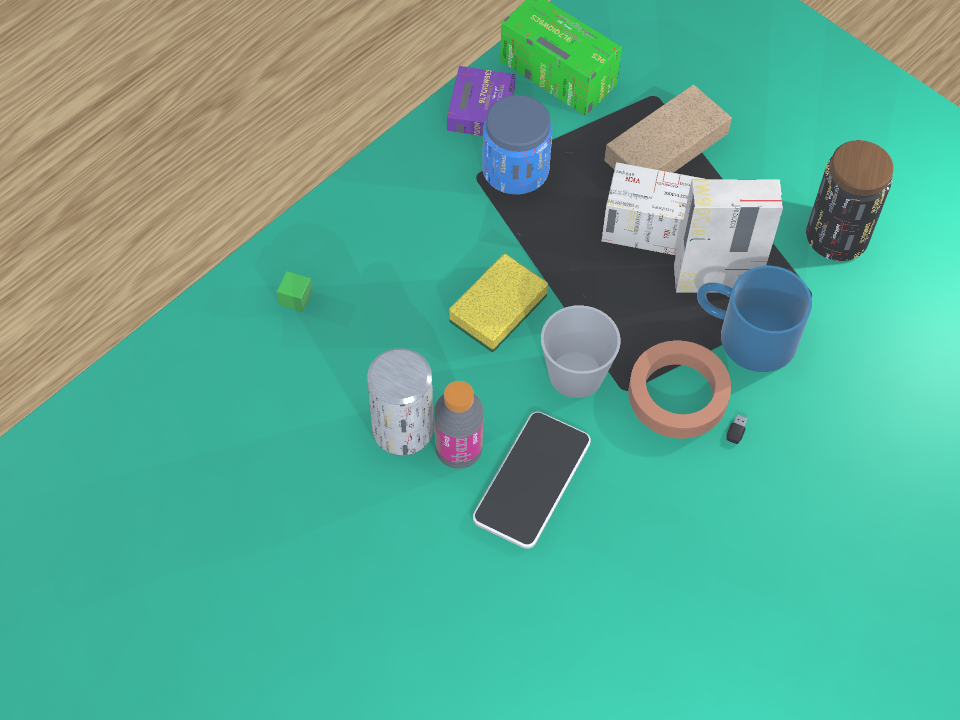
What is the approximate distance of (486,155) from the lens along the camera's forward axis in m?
1.898

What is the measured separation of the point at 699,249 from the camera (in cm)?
179.2

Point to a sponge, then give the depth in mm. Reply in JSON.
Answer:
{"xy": [498, 302], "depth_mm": 1827}

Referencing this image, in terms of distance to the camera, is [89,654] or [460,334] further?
[460,334]

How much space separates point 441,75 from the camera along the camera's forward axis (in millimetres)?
3082

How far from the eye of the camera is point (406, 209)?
192.3 centimetres

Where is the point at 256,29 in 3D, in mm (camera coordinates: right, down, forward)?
(-428, -633, 3134)

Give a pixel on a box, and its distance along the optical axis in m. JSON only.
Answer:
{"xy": [560, 54], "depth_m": 1.952}

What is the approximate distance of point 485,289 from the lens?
183.5cm

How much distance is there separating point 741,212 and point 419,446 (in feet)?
1.387

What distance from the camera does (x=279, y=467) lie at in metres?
1.751

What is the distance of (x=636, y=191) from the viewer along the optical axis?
1.849m

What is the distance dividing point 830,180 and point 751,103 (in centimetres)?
24.8

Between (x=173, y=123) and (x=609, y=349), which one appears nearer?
(x=609, y=349)

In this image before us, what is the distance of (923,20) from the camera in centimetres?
316.6

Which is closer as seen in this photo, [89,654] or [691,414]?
[89,654]

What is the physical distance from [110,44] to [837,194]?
69.39 inches

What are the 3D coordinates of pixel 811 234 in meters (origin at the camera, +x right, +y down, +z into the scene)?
(0.382, -0.145, 1.885)

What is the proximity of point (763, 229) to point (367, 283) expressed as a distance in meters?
0.450
